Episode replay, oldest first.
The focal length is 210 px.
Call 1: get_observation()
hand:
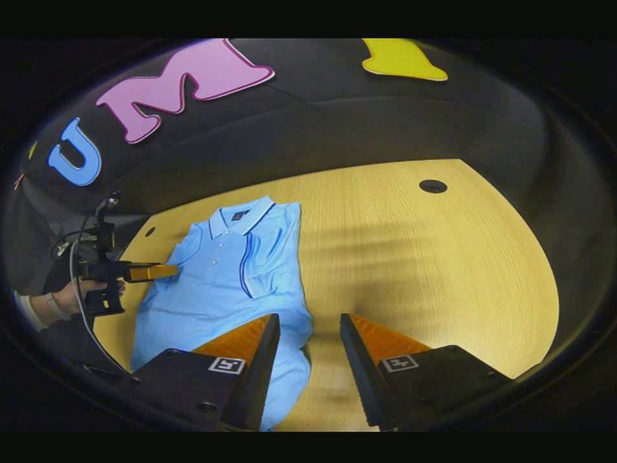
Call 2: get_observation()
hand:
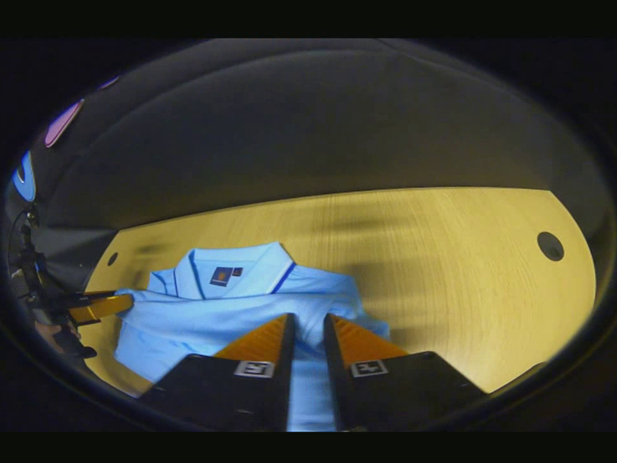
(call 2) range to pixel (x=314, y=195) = 317 millimetres
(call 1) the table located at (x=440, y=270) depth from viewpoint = 244 millimetres
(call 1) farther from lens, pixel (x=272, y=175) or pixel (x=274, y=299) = pixel (x=272, y=175)
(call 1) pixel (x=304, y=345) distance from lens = 228 millimetres
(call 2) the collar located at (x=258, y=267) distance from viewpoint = 228 millimetres
